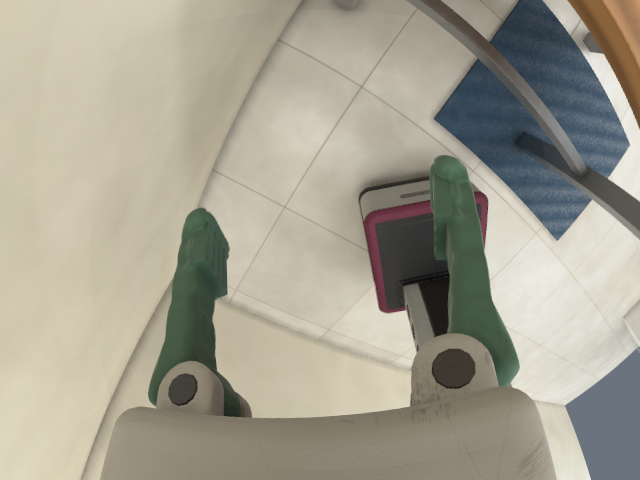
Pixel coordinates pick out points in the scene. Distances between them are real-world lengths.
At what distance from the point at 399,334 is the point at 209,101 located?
4.501ft

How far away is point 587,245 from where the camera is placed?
110.6 cm

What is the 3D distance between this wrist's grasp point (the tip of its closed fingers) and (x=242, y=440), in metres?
0.108

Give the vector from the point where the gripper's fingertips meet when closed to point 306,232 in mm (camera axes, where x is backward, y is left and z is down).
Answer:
(-978, 52, -12)

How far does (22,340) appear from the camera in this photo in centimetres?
18.6

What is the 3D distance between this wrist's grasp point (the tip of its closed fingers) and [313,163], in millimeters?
860

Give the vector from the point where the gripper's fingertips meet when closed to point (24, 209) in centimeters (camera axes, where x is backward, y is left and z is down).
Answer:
(-1.8, 24.5, -0.9)

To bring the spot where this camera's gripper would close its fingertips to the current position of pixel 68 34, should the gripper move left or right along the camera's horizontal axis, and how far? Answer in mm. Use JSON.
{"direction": "left", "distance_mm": 172}

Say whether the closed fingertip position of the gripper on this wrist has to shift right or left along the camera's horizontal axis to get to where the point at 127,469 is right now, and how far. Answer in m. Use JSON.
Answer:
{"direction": "left", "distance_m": 0.037}

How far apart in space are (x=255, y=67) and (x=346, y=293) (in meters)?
0.971

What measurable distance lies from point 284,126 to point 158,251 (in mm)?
546

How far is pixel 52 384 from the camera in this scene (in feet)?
0.899

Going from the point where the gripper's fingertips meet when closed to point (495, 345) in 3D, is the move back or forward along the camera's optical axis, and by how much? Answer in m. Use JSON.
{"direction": "back", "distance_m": 0.081}

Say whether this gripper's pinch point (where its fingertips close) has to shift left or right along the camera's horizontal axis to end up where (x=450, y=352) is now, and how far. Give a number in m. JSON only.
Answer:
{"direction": "right", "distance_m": 0.027}

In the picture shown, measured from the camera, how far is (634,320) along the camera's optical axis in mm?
1364

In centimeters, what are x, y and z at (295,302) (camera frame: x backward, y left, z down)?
(-132.6, 11.3, 28.8)

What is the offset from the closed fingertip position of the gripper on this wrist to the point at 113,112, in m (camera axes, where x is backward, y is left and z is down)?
(-0.096, 0.214, -0.116)

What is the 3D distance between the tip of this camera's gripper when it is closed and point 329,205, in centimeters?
91.9

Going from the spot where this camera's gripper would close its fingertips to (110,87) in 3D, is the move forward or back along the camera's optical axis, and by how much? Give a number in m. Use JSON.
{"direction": "forward", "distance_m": 0.066}

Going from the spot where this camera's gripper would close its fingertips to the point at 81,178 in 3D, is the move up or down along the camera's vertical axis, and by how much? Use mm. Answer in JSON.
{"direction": "up", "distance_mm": 48}
